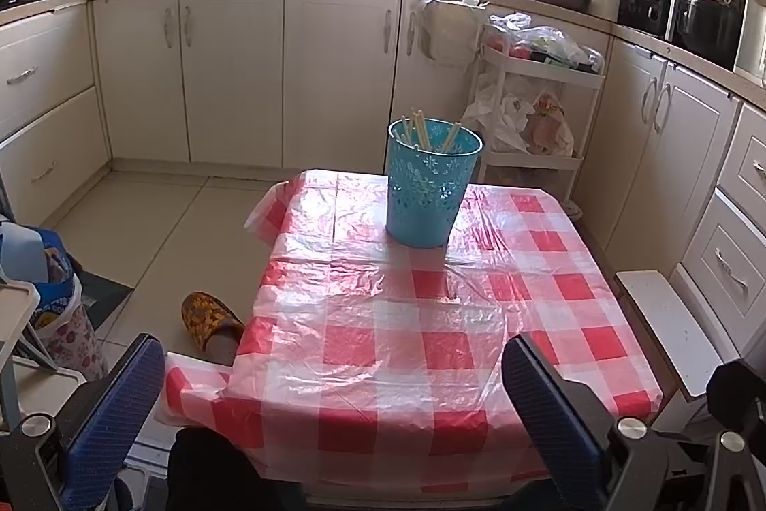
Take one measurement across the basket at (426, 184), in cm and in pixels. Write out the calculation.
Actual span: about 10.7 cm
Edge pixels: (388, 181), (464, 191)
Apparent span = sqrt((464 - 388)^2 + (191 - 181)^2) = 77 px
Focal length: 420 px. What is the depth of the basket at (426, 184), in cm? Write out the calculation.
Depth = focal length * actual span / apparent span = 420 * 10.7 / 77 = 58.4 cm
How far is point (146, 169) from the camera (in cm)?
158.6
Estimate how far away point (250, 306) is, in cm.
106.2
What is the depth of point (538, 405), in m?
0.085
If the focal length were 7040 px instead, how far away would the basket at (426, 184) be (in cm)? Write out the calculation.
Depth = focal length * actual span / apparent span = 7040 * 10.7 / 77 = 978.3 cm
